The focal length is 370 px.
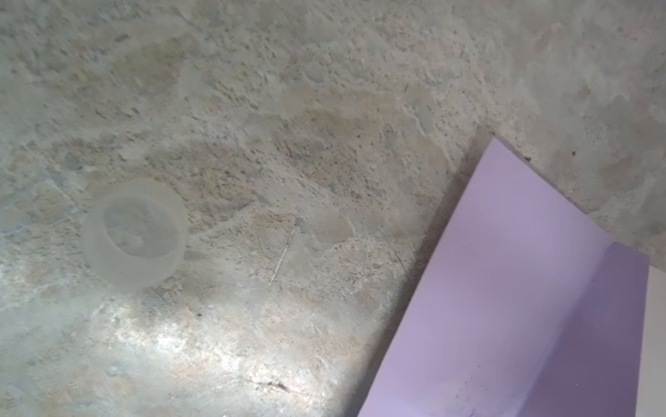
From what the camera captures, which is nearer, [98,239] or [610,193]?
[98,239]

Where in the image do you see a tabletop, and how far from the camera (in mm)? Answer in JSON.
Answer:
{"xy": [341, 47], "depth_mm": 132}

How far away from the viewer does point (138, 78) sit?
0.374 feet

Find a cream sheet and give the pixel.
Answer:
(660, 331)

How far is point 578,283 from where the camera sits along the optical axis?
0.195 m

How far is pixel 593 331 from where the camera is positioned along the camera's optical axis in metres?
0.189

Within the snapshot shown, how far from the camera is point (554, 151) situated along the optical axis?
172 millimetres

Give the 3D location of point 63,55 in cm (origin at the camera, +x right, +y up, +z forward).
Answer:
(-7.4, 3.9, 10.8)

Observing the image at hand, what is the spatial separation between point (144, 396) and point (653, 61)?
0.264 meters

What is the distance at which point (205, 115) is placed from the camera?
12.2cm

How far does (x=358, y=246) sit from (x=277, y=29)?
0.253ft

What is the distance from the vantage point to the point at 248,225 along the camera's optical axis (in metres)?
0.132

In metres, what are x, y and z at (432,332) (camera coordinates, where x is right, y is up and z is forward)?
(0.047, -0.056, 0.168)

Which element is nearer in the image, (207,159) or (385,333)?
(207,159)

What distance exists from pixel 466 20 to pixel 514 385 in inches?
6.86

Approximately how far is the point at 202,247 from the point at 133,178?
0.097 feet

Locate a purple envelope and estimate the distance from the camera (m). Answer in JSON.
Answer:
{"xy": [512, 303], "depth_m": 0.182}

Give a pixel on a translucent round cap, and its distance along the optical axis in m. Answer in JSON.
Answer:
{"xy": [136, 238], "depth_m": 0.121}

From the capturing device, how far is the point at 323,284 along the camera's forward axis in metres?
0.146

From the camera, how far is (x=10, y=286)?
11.2cm

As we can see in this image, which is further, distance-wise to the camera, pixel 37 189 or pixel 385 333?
pixel 385 333
